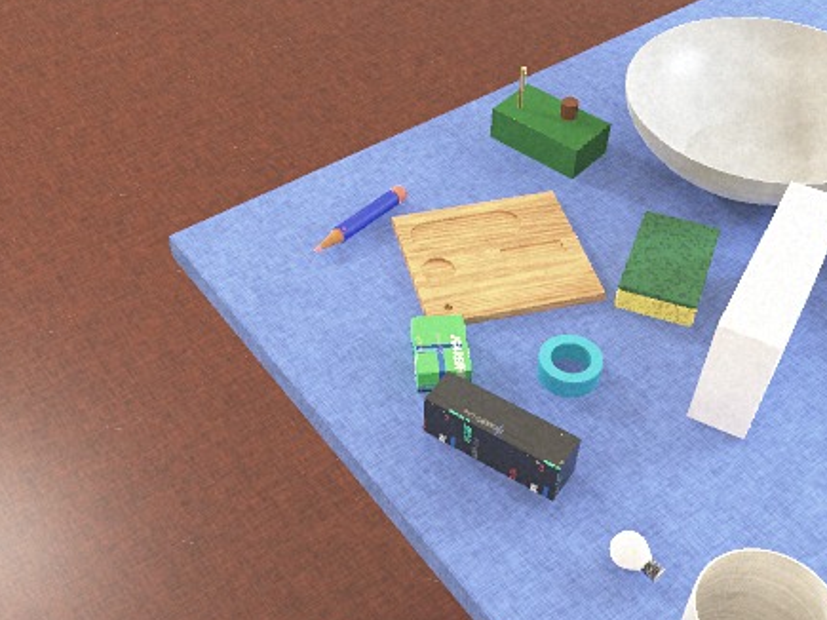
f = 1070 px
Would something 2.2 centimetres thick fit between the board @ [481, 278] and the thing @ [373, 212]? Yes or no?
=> no
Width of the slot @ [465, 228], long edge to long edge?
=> 3.4 centimetres
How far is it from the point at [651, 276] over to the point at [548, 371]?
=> 13.4 centimetres
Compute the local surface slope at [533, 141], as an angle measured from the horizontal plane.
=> 89°
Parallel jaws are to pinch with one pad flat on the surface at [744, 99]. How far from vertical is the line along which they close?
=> 35°
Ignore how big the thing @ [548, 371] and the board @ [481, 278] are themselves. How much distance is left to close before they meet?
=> 4.5 centimetres
